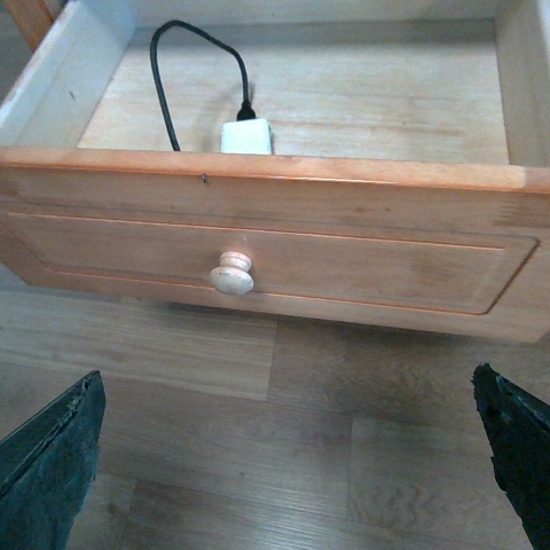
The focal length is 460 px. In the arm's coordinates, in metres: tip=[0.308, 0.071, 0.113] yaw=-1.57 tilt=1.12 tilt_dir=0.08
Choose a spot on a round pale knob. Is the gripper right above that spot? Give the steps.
Round pale knob: at (233, 275)
Spot straight below the gripper: (321, 539)
Gap right in the image ≈ -0.032 m
Gap up in the image ≈ 0.103 m
Image right, in the arm's axes = (cos(yaw), sin(yaw)) = (cos(-1.57), sin(-1.57)) = (0.001, -1.000)
Image up, in the arm's axes = (-sin(yaw), cos(yaw)) = (1.000, 0.001)
Move = gap right × image right + gap up × image up = -0.032 × (0.001, -1.000) + 0.103 × (1.000, 0.001) = (0.103, 0.032) m
Goal = tip + move = (0.308, 0.071) + (0.103, 0.032) = (0.411, 0.103) m
Length of the move = √(0.103² + 0.032²) = 0.108 m
Lined up (within 0.02 m)? 0.108 ≥ 0.02, so no
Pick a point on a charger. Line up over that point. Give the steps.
Charger: at (248, 136)
Spot straight below the gripper: (321, 539)
Gap right in the image ≈ -0.027 m
Gap up in the image ≈ 0.239 m
Image right, in the arm's axes = (cos(yaw), sin(yaw)) = (cos(-1.57), sin(-1.57)) = (0.001, -1.000)
Image up, in the arm's axes = (-sin(yaw), cos(yaw)) = (1.000, 0.001)
Move = gap right × image right + gap up × image up = -0.027 × (0.001, -1.000) + 0.239 × (1.000, 0.001) = (0.239, 0.027) m
Goal = tip + move = (0.308, 0.071) + (0.239, 0.027) = (0.547, 0.098) m
Length of the move = √(0.239² + 0.027²) = 0.241 m
Lined up before moving (within 0.02 m)? 0.241 ≥ 0.02, so no
